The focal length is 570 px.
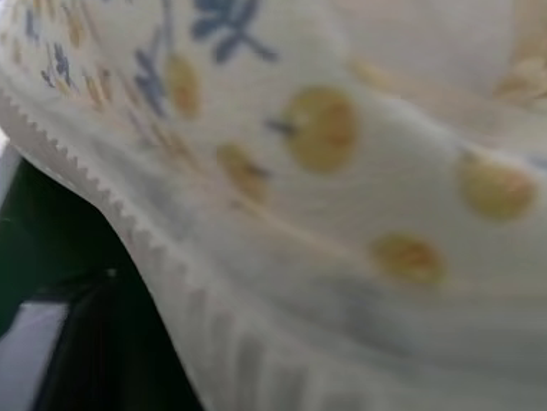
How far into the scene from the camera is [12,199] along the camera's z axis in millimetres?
114

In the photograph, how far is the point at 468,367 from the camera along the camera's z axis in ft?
0.258

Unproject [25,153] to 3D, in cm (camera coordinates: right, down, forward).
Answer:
(-5.0, -1.1, 11.0)

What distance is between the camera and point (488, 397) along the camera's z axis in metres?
0.077

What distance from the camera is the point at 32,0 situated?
0.099m

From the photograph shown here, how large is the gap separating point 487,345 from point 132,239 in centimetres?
5.2

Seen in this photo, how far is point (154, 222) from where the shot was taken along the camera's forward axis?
0.080 m

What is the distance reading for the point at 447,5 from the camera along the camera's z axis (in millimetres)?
113

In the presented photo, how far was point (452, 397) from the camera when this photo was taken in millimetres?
77

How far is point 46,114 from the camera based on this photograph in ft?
0.333

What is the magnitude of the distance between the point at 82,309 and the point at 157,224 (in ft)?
0.052

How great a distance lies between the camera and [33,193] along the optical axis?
116 mm

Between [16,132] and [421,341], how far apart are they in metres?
0.084

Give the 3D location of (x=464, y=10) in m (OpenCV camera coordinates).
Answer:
(0.035, -0.036, 0.114)

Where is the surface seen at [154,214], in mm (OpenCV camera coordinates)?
(-17, 1, 80)
